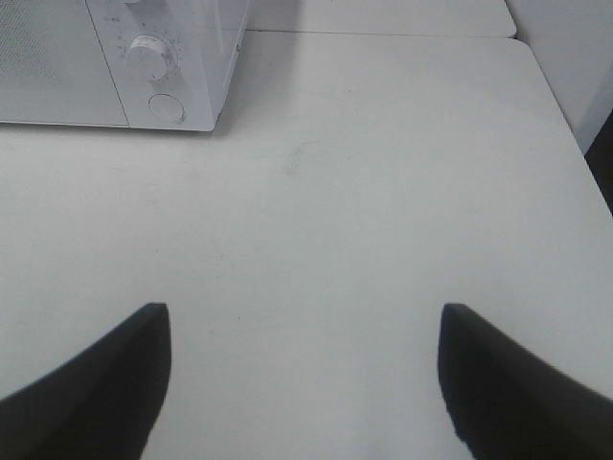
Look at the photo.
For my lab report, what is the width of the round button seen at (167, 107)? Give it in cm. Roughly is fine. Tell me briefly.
The breadth of the round button seen at (167, 107) is about 4 cm.
